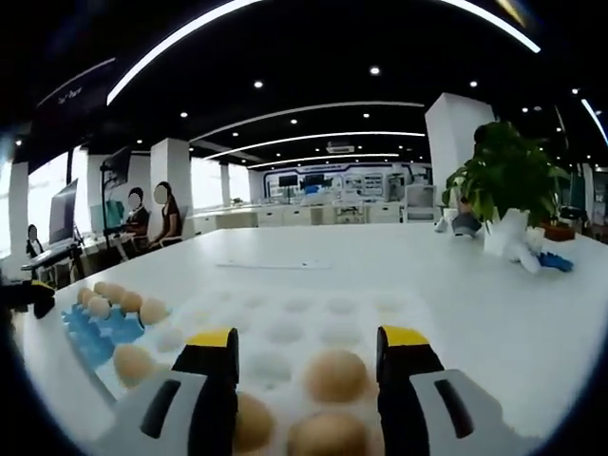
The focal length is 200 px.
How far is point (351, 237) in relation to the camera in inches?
27.81

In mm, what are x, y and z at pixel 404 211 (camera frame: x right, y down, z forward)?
(1303, -332, 2474)

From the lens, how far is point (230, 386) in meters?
0.06

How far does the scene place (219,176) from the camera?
241.92 inches

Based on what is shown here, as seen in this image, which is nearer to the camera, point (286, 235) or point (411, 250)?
point (411, 250)

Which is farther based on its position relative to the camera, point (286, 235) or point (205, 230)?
point (205, 230)

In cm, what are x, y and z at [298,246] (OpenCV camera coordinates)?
(-2.8, 3.4, 64.1)

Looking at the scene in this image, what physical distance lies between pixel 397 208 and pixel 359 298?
2.58 meters

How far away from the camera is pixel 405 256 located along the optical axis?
1.492ft

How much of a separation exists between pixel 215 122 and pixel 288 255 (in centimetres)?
445.2

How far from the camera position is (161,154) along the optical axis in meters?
3.41

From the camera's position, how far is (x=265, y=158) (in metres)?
5.84

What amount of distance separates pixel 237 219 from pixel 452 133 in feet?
13.32

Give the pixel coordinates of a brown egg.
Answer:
[336, 374]

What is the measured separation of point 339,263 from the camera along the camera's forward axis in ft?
1.50

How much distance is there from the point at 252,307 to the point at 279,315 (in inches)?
1.61

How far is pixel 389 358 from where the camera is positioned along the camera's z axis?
7.1cm

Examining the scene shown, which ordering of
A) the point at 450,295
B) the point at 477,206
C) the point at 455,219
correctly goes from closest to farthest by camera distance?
1. the point at 450,295
2. the point at 477,206
3. the point at 455,219
